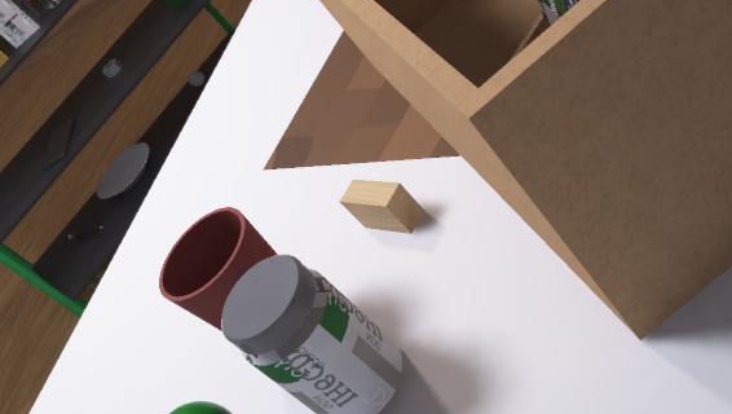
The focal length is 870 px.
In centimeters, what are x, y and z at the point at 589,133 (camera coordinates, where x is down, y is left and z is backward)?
(-3.0, -9.2, -36.1)

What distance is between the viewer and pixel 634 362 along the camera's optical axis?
1.411 ft

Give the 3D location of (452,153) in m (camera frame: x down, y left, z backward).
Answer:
(-0.038, -0.061, -0.619)

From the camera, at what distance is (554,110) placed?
0.350 meters

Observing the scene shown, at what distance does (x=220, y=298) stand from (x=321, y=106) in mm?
297

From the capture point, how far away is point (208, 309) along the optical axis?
1.710 feet

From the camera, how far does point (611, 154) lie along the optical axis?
370 mm

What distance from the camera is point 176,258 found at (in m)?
0.558

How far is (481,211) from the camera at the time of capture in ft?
1.848

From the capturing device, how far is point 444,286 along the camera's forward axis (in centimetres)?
54.1

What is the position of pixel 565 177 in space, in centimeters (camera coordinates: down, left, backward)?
(-1.2, -8.4, -36.8)

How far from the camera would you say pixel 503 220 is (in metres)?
0.546

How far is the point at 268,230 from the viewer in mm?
699
